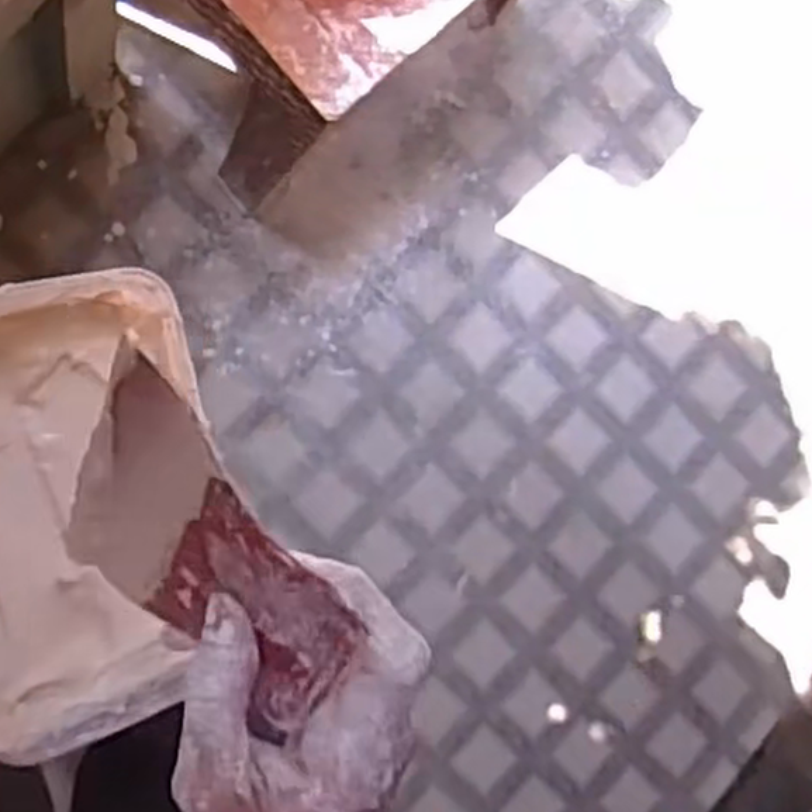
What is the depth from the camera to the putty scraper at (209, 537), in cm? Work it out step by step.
Edges: (97, 425), (326, 699)
True size across the line of sight ~ 11.1 cm
Size in the image = sqrt((326 - 97)**2 + (699 - 425)**2) = 357 px
Focal length ~ 1080 px
Depth = focal length * true size / size in the image = 1080 * 11.1 / 357 = 33.6 cm
